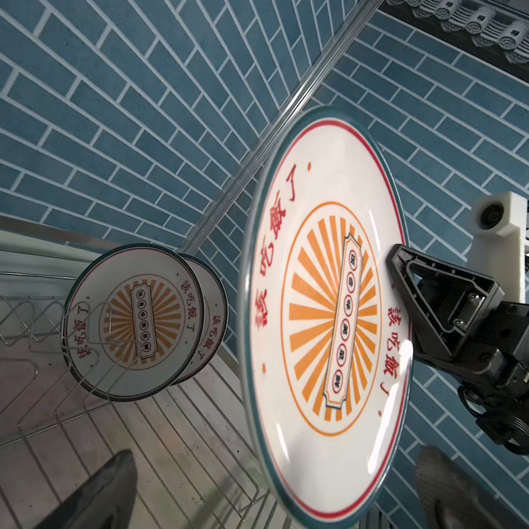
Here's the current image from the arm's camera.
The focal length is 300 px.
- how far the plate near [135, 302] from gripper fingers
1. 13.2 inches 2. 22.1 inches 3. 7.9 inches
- 1
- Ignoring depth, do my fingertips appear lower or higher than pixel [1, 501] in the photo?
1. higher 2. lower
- 1
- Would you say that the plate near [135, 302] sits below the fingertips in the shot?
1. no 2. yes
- 1
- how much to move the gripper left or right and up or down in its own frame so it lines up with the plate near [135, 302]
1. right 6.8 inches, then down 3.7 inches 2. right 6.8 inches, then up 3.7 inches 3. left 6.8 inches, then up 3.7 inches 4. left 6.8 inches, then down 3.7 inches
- 4
